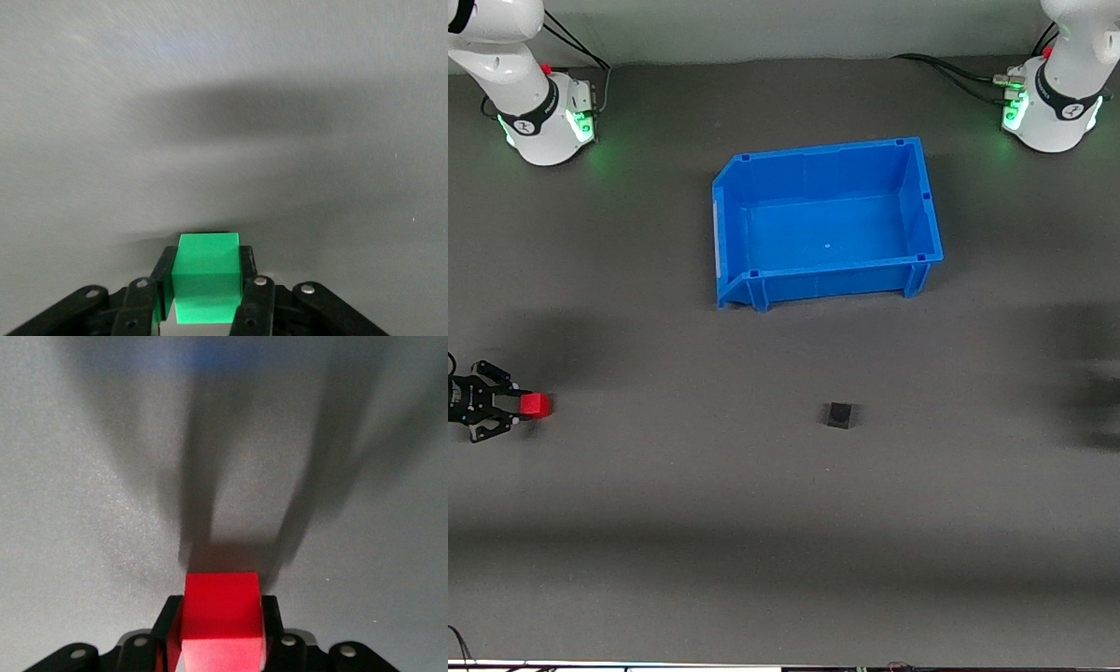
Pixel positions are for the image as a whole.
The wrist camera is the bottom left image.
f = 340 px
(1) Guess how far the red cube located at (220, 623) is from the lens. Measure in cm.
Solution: 14.1 centimeters
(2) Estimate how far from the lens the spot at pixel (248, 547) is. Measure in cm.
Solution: 15.3 centimeters
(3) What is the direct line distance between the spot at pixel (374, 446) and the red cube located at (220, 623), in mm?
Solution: 93 millimeters
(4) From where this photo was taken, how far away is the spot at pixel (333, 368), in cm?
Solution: 10.3 centimeters
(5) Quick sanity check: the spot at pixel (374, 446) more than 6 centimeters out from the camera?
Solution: yes
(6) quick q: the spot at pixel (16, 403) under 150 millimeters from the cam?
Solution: yes
